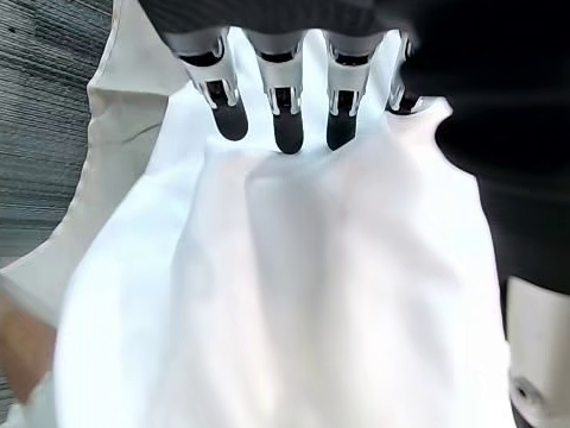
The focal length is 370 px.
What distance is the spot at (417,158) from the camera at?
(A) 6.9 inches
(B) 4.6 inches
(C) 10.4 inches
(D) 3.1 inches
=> (A)
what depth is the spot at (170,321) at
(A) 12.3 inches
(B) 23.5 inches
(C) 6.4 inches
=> (C)
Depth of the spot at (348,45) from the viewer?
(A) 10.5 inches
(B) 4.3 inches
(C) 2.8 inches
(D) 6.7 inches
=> (B)
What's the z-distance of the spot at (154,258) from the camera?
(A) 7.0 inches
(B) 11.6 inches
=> (A)
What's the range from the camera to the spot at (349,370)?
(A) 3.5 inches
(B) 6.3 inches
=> (B)
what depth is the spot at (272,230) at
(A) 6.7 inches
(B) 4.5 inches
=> (A)
